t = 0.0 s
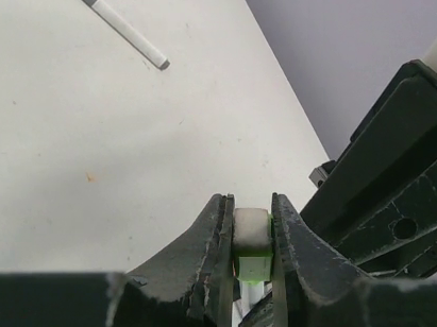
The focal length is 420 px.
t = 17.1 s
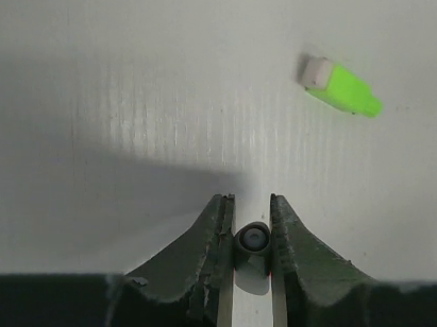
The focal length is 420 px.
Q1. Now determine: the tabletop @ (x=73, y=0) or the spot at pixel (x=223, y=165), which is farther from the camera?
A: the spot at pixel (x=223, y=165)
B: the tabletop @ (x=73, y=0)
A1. A

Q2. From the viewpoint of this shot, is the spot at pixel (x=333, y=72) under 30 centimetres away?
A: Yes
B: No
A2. A

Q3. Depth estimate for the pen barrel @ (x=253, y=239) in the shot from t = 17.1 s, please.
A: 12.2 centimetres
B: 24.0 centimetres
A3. A

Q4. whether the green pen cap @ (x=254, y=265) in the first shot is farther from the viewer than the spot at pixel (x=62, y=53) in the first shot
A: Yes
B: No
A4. B

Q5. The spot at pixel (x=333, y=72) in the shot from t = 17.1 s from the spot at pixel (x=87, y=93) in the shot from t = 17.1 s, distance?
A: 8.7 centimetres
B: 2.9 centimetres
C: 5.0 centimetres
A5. A

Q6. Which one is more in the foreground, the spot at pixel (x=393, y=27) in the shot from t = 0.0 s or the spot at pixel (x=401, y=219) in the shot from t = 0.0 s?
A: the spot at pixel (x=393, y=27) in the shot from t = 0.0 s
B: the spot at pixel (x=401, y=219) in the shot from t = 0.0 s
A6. B

